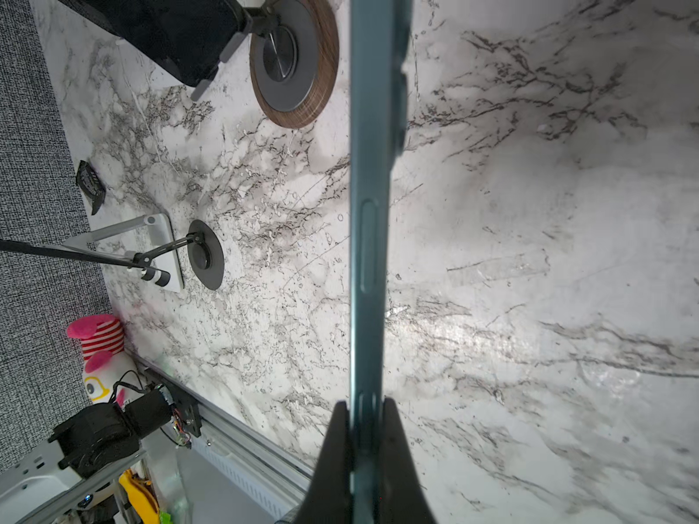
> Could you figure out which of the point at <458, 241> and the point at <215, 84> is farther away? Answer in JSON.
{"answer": "point at <215, 84>"}
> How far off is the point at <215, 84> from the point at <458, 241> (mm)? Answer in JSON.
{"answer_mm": 281}
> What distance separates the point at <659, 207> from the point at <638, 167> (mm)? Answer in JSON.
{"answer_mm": 20}
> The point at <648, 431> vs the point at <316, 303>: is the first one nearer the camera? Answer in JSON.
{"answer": true}
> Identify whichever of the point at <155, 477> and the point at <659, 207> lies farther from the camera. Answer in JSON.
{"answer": "point at <155, 477>"}
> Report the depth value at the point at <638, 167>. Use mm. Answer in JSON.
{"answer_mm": 129}
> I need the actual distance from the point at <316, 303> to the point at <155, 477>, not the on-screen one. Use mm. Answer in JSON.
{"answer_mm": 845}
